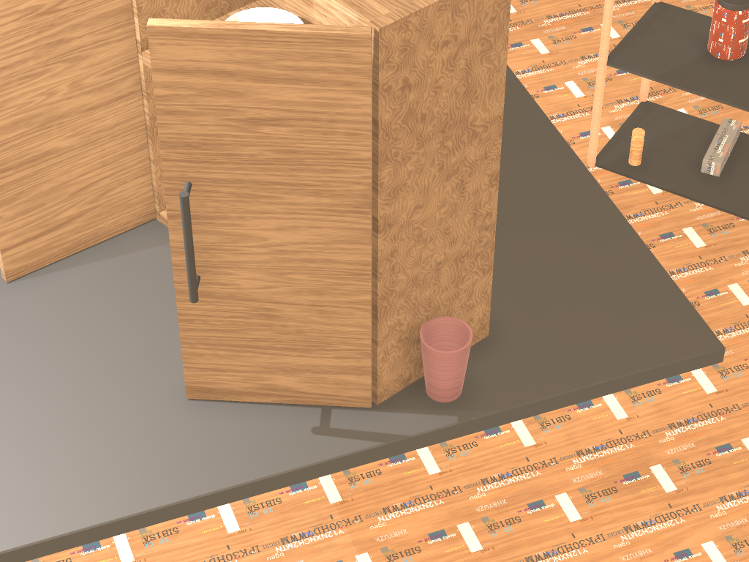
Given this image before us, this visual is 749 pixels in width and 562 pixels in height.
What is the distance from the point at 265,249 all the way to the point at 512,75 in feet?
2.815

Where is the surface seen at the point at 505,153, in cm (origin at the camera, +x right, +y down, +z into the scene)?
(19.9, -19.5, 253.3)

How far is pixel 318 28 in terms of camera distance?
1.757m

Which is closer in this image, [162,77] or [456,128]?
[162,77]

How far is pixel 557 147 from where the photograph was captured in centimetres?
254.4

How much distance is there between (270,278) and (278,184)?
0.147 m

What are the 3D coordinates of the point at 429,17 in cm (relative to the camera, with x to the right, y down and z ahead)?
(6.0, -28.6, 180.1)

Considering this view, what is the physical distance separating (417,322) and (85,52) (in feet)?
1.838

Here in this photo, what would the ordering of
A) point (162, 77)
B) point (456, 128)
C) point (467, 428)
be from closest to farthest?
point (162, 77), point (456, 128), point (467, 428)

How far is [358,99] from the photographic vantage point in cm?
180.8

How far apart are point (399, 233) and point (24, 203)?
0.576 meters

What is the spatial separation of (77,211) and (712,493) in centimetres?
139.0

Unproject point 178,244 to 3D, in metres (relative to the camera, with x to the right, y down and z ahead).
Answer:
(-0.232, -0.044, 1.966)

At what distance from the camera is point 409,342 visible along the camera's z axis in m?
2.114

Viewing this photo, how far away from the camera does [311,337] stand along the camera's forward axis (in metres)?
2.055

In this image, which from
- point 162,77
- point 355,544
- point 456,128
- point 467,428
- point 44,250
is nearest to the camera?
point 162,77

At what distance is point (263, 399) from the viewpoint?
7.003ft

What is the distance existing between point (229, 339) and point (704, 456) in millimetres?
1382

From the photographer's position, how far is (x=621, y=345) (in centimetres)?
222.2

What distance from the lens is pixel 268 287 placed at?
200.4 centimetres

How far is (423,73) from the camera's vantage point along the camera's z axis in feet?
6.055

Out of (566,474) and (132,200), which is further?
(566,474)
